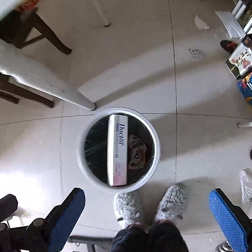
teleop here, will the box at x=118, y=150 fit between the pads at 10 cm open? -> yes
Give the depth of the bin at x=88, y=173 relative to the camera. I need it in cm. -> 44.6
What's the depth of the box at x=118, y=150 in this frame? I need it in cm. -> 45.0
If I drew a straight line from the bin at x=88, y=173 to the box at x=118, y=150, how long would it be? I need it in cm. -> 12.1
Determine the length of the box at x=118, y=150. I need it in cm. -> 21.3
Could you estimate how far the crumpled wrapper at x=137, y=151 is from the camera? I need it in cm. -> 64.5
